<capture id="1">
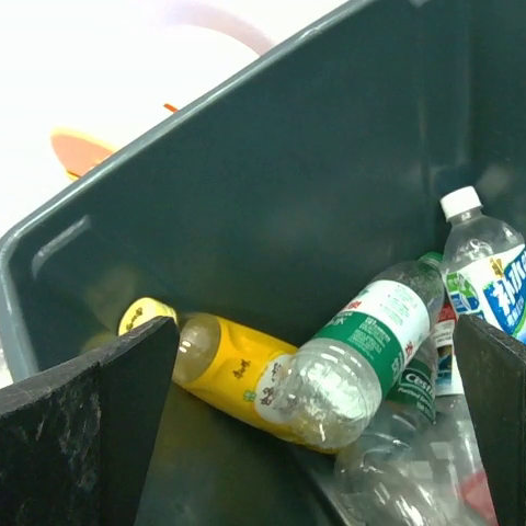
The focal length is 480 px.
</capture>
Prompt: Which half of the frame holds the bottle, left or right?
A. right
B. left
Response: A.

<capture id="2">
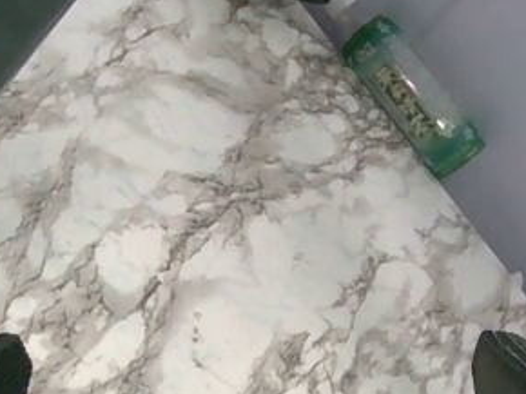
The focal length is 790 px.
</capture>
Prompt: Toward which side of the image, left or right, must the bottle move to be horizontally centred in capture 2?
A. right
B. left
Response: B.

